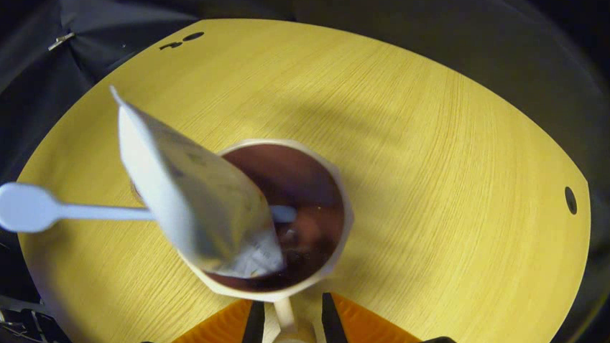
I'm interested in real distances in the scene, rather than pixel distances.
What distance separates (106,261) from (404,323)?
30.8 cm

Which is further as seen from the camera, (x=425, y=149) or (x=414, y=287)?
(x=425, y=149)

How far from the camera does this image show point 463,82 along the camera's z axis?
30.4 centimetres

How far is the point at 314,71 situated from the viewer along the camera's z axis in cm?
30.4

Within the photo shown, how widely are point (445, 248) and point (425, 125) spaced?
158 mm

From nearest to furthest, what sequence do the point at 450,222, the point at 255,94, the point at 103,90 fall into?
the point at 450,222 → the point at 255,94 → the point at 103,90

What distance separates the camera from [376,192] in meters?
0.203

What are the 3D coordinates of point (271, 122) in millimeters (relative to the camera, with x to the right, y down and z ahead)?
(-37, -63, 252)

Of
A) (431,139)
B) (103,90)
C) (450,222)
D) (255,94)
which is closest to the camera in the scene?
(450,222)

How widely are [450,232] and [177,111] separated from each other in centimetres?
36.2

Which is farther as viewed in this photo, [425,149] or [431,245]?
[425,149]

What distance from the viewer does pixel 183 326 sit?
0.453ft

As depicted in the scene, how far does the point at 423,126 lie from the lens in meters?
0.245

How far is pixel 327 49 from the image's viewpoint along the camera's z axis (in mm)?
341

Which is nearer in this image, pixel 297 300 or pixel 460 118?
pixel 297 300

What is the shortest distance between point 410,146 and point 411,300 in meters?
0.171

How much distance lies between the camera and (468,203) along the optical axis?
0.194 metres

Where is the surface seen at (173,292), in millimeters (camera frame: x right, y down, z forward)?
(-116, 120, 155)

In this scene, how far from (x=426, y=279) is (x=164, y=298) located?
0.235 metres

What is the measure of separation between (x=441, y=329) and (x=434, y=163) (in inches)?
7.32

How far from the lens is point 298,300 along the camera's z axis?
0.155 meters

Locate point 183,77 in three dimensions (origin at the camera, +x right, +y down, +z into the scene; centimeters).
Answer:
(-19.8, -18.7, 32.5)

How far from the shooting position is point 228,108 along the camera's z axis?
0.269 meters
